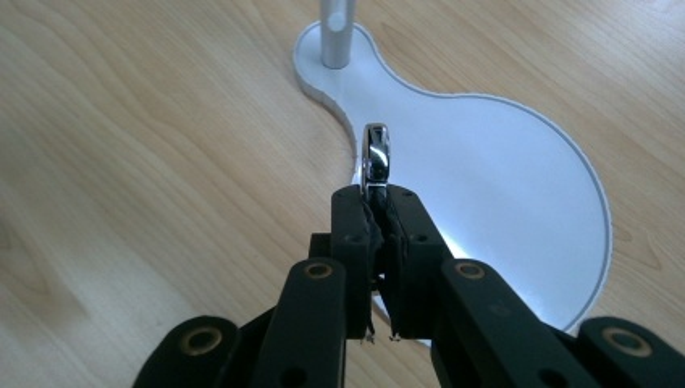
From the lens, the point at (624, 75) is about 26.1 centimetres away.
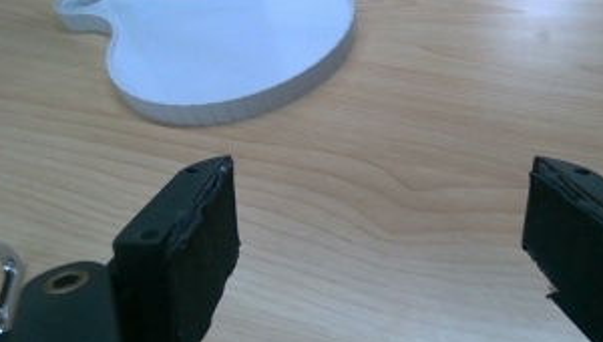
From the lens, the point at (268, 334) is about 17.5 centimetres away.
